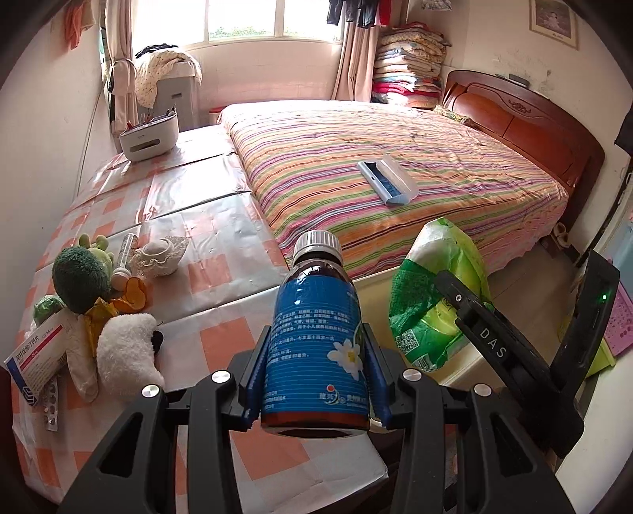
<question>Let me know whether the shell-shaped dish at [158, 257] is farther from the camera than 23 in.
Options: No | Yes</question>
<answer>No</answer>
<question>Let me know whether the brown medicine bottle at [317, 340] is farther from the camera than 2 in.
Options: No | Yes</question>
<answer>Yes</answer>
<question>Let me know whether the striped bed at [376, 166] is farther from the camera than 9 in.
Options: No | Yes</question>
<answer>Yes</answer>
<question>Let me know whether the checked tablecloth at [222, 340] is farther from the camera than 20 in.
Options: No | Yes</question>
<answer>No</answer>
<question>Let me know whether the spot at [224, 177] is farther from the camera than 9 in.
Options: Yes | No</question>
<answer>Yes</answer>
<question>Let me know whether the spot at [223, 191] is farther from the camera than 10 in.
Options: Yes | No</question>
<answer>Yes</answer>
